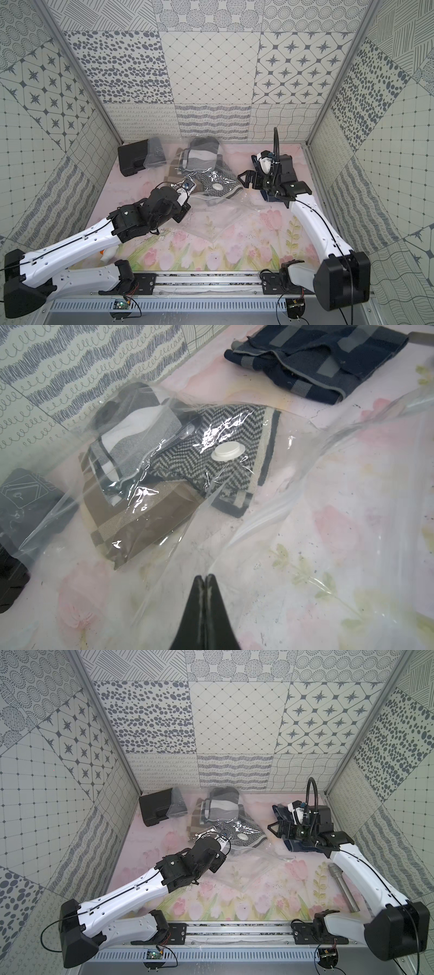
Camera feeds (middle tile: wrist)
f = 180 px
the depth at point (258,396)? Round it.
42 cm

Judging by depth only, is point (385,612) nearer to the viewer than the grey-and-white plaid blanket @ (131,437)? (yes/no)
yes

In this picture, how far from the camera is the navy blanket @ (314,362)? Round it.
37 cm

Going by depth from the camera, is the herringbone blanket @ (232,417) the nearer one relative to point (129,426)? (yes/no)
yes

What's the distance to point (206,565) from the camera position? Round it.
31 cm

If you measured straight from point (355,560) to the grey-and-white plaid blanket @ (131,437) with a ruler, what would you get? Round it.
43 cm

Depth estimate for point (133,453), please. Round it.
35 cm

Distance from camera: which is greater, point (192,391) or point (355,560)?
point (192,391)

